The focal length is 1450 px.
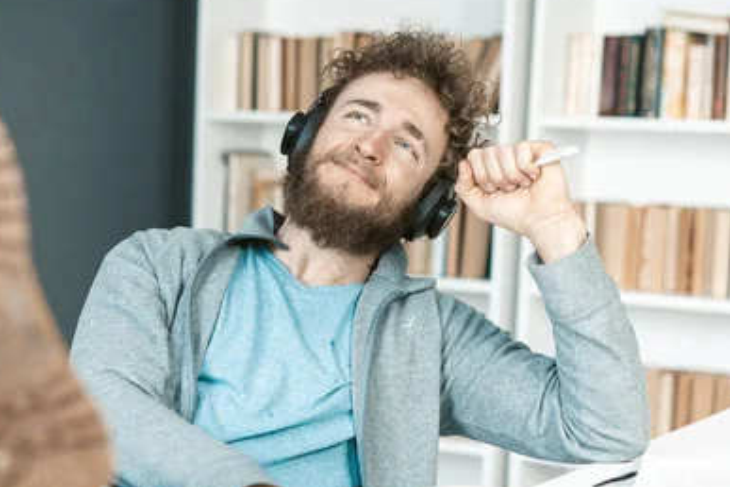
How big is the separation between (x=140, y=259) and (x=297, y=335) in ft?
0.76

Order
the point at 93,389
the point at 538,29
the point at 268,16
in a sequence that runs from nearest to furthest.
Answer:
the point at 93,389 → the point at 538,29 → the point at 268,16

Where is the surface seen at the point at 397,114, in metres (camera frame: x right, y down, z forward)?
(0.05, -0.19, 2.14)

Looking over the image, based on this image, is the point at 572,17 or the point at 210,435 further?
the point at 572,17

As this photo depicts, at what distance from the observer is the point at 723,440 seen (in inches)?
77.6

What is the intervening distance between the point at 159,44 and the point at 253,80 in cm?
30

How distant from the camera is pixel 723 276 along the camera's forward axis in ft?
11.5

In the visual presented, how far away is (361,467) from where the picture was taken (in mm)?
1836

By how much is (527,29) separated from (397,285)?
183 cm

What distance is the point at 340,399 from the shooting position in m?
1.88

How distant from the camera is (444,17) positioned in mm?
3952

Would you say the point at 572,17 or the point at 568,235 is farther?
the point at 572,17

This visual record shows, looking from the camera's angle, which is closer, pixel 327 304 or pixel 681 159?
pixel 327 304

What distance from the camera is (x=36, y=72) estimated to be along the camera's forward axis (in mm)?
3530

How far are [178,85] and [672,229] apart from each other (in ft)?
4.81

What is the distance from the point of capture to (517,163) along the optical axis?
1844 mm

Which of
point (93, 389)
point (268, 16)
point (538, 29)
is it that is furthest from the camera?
point (268, 16)

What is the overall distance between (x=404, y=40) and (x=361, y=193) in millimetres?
341

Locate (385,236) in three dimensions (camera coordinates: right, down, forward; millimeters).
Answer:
(29, -9, 2049)

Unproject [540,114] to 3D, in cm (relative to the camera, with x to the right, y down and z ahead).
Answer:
(43, -32, 360)

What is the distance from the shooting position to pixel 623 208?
3.57 meters

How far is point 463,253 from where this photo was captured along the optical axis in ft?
12.2

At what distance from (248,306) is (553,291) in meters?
0.42
